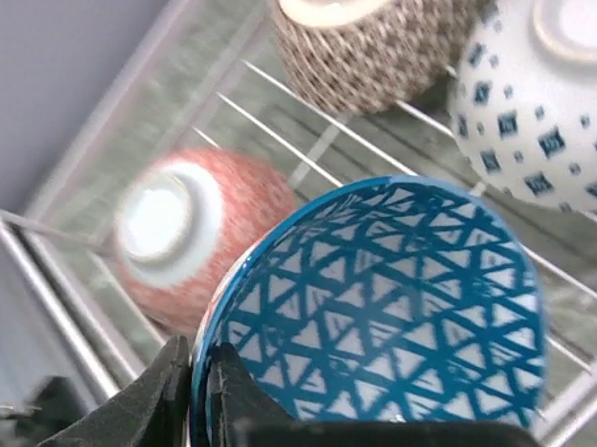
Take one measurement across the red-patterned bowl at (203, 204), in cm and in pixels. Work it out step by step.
True span ~ 9.8 cm
Opposite edges: (132, 296), (246, 157)
Apparent span = sqrt((246 - 132)**2 + (296 - 157)**2) = 180 px
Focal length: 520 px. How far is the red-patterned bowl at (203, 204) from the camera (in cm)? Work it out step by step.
Distance = focal length * true span / apparent span = 520 * 9.8 / 180 = 28.3 cm
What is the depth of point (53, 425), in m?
0.378
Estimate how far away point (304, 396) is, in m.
0.176
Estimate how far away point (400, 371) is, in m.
0.184
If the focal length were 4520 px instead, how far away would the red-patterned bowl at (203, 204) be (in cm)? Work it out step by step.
Distance = focal length * true span / apparent span = 4520 * 9.8 / 180 = 246.1 cm
